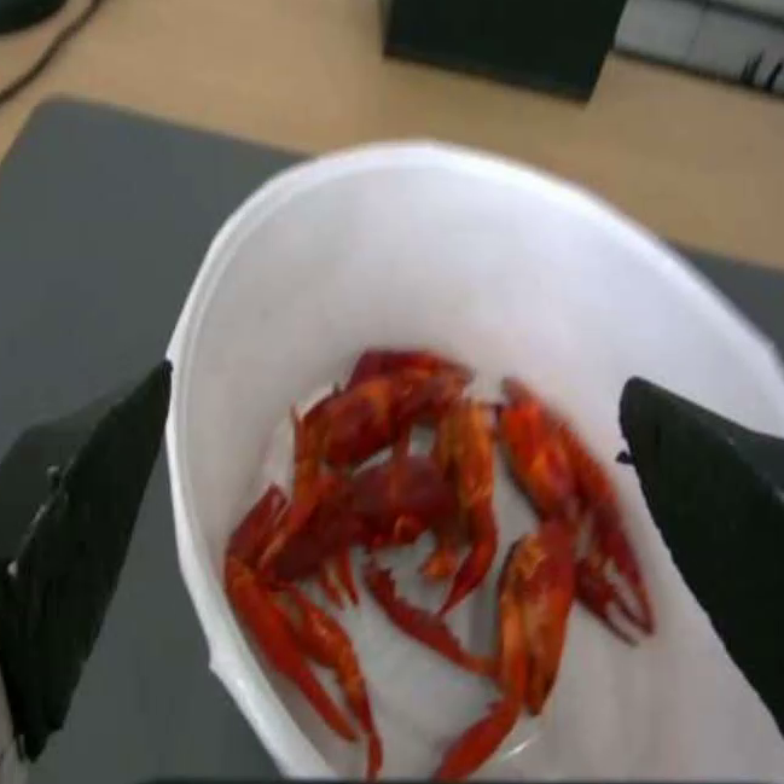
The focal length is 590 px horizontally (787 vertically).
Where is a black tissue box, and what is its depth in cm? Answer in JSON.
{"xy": [524, 23], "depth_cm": 51.2}
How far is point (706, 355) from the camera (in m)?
0.244
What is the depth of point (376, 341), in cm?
28.8
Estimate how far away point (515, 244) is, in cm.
27.8
